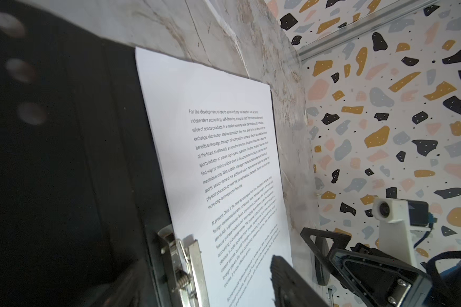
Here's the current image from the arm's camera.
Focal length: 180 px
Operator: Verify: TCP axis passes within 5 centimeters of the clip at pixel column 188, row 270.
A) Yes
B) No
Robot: A
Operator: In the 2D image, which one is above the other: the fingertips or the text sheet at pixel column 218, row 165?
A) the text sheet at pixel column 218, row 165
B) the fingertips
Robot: A
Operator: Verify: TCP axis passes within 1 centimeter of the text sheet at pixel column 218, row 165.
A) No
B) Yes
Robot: A
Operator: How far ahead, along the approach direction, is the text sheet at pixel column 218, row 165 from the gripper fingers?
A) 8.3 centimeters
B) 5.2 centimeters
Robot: A
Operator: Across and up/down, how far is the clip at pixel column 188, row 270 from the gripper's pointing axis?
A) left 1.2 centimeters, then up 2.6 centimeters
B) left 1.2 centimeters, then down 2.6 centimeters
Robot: B
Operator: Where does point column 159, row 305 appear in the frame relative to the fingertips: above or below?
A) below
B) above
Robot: A
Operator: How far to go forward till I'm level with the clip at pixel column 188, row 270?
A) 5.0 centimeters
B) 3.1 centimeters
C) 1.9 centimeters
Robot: C
